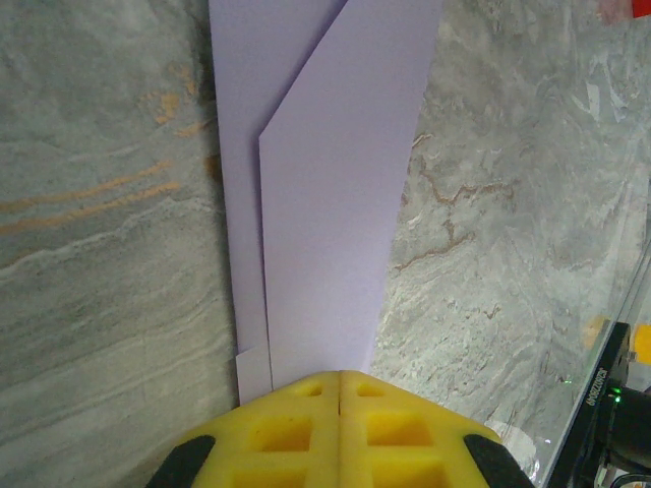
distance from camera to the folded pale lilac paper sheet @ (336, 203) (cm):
8.9
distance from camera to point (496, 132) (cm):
15.0
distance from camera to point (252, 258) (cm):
7.5
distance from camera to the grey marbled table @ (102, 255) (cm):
5.9
